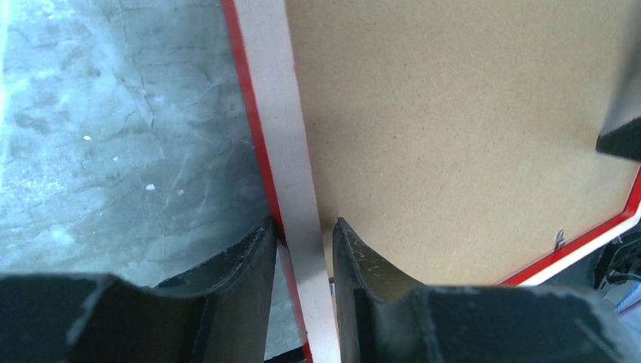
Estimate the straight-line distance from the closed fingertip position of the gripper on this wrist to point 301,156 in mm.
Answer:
32

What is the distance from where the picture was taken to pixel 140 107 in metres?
0.111

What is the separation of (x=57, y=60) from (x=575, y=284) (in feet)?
1.500

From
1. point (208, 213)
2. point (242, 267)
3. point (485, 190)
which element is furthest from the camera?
point (485, 190)

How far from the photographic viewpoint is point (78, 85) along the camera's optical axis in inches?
3.97

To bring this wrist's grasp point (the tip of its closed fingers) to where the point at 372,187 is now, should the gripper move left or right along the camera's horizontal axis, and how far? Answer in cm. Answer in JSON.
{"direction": "right", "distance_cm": 3.3}

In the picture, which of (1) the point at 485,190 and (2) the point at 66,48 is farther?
(1) the point at 485,190

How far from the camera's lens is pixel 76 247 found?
0.393 ft

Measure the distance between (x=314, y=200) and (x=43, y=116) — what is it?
0.100m

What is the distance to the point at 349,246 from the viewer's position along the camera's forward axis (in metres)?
0.103

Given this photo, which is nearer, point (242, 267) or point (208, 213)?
point (242, 267)

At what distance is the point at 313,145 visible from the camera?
5.66 inches

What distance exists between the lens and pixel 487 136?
19.0cm

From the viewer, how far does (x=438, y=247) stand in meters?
0.210

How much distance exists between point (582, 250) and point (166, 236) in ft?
1.117

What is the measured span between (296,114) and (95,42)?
69mm

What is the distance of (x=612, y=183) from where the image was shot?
10.92 inches

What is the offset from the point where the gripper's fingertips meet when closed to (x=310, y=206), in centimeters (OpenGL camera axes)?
(0.2, 0.7, 0.2)

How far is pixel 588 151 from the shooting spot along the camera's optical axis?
24.2cm

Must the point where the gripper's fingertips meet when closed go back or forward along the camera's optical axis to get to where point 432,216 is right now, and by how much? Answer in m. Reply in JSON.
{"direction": "forward", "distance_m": 0.047}

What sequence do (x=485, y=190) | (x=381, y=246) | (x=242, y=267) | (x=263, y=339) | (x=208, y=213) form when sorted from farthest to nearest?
(x=485, y=190) > (x=381, y=246) > (x=208, y=213) > (x=263, y=339) > (x=242, y=267)

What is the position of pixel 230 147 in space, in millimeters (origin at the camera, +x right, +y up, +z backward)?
(-36, 14, -130)

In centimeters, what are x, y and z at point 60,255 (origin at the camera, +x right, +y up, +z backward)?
(-9.5, -2.7, -11.9)

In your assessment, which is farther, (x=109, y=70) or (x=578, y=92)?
(x=578, y=92)

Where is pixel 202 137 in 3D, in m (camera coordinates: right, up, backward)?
(-0.044, 0.018, -0.123)

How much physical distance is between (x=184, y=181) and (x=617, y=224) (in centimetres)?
37.8

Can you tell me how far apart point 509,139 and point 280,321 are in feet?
0.570
